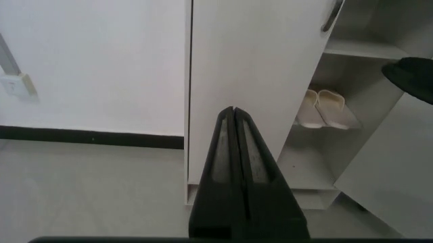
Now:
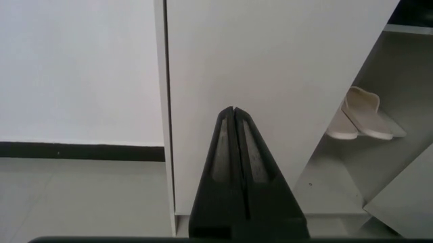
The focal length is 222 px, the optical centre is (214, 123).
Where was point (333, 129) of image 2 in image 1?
[305, 121]
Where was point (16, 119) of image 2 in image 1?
[65, 111]
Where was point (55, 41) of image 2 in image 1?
[103, 53]
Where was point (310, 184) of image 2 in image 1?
[294, 166]
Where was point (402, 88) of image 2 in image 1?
[360, 92]
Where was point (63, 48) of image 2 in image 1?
[108, 58]
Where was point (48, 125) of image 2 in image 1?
[88, 116]
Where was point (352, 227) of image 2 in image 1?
[327, 201]
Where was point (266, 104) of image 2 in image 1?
[254, 101]
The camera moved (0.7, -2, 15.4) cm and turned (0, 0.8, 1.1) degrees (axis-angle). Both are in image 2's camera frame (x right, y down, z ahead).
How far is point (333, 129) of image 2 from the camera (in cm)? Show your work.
In image 1: (305, 121)
Lens distortion: small
Corrected for the turn = (305, 121) rotated by (0, -0.8, -1.1) degrees = (301, 119)
Disparity in x = 301 - 333 = -32 px
Pixels from centre = 301 - 214 = 87 px
Depth = (focal length * move right - pixels from centre * move ahead) / disparity = (222 * 0.7 - 87 * 15.4) / (-32) = (155.4 - 1339.8) / (-32) = -1184.4 / (-32) = 37.0 cm
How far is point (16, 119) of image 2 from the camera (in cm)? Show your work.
In image 1: (65, 111)
Lens distortion: small
Corrected for the turn = (65, 111) rotated by (0, -0.8, -1.1) degrees = (60, 114)
Disparity in x = 60 - 16 = 44 px
Pixels from centre = 60 - 214 = -154 px
Depth = (focal length * move right - pixels from centre * move ahead) / disparity = (222 * 0.7 - (-154) * 15.4) / 44 = (155.4 - (-2371.6)) / 44 = 2527 / 44 = 57.4 cm
